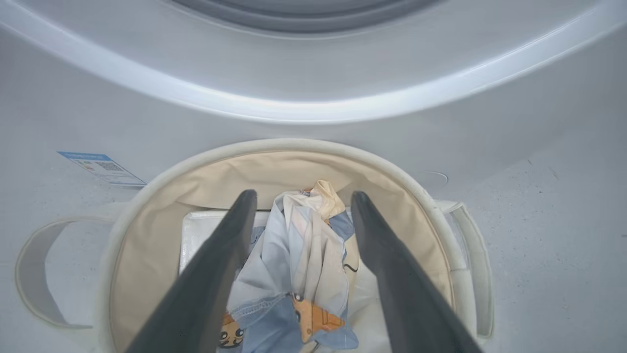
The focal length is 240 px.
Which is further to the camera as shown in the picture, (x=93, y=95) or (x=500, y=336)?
(x=500, y=336)

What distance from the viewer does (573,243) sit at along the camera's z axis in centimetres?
45.1

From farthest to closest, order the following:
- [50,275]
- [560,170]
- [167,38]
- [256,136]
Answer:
1. [560,170]
2. [50,275]
3. [256,136]
4. [167,38]

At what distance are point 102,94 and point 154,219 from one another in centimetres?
12.3

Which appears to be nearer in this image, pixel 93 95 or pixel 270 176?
pixel 93 95

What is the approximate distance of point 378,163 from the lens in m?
0.25

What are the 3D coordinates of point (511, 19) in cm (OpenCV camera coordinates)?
(13.2, -10.2, 15.0)

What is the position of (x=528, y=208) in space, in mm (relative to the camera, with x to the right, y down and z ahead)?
(442, 73, 475)

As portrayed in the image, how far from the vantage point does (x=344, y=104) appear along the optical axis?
0.740 feet

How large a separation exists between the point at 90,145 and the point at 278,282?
10.99 inches

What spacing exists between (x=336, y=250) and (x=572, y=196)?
60.0 centimetres

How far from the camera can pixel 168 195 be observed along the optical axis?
242 millimetres

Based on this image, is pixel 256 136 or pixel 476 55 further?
pixel 256 136

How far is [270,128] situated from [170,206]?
0.14 m

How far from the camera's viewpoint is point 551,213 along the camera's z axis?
1.561 ft

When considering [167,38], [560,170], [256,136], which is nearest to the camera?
[167,38]

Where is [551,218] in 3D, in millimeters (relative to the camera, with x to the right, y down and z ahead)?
(490, 95, 470)

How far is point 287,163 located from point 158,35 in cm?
16.0

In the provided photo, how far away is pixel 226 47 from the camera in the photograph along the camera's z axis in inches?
7.07

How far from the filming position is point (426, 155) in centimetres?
28.4

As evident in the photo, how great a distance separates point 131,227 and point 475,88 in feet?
1.05

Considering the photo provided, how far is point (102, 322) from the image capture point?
0.17 m

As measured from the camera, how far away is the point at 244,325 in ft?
0.66
